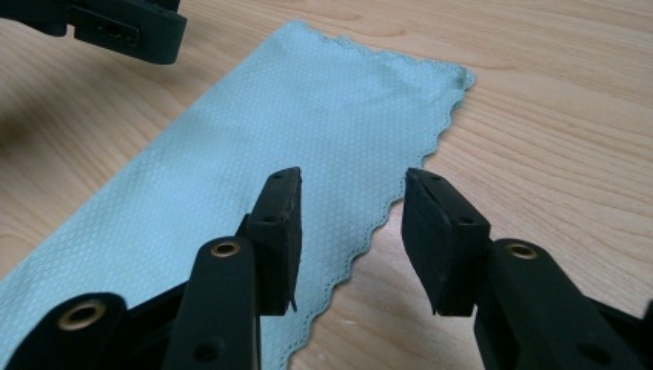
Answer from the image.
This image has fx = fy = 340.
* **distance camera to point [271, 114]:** 179 mm
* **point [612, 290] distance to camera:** 115 mm
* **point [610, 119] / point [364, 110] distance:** 112 mm
